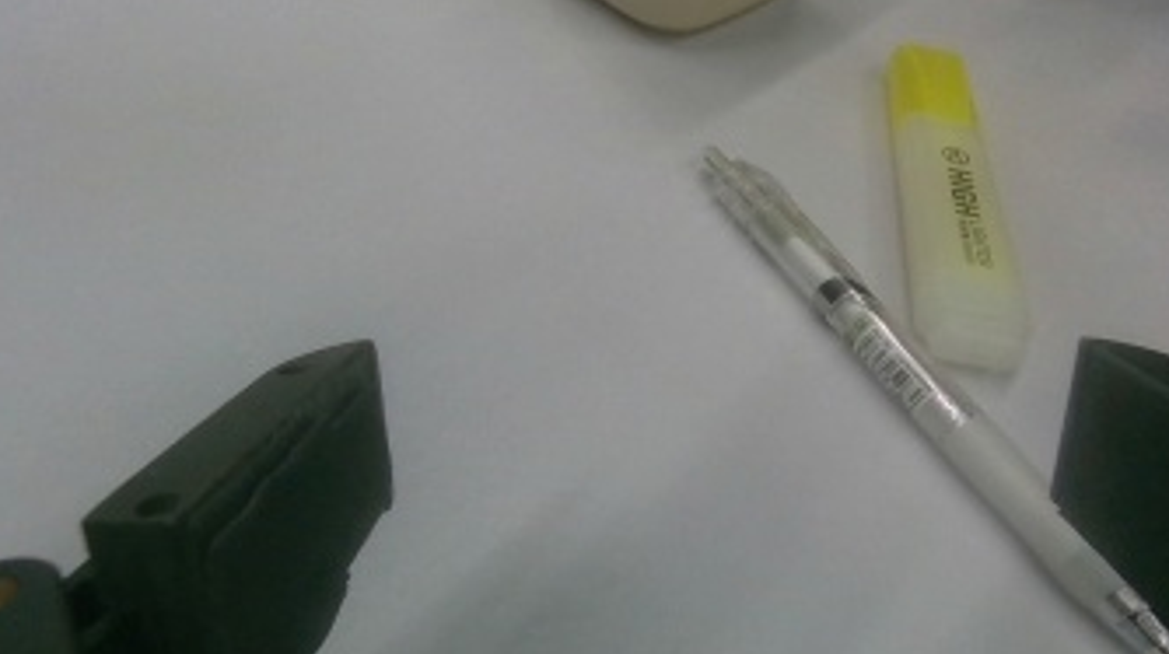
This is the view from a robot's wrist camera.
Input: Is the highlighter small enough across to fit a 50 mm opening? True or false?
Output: True.
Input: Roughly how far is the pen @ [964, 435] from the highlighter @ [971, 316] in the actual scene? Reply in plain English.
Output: Straight-line distance, the pen @ [964, 435] to the highlighter @ [971, 316]: 29 mm.
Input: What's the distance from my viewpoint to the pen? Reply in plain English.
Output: The picture puts the pen at a depth of 154 mm.
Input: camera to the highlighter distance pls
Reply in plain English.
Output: The highlighter sits 168 mm from the camera.
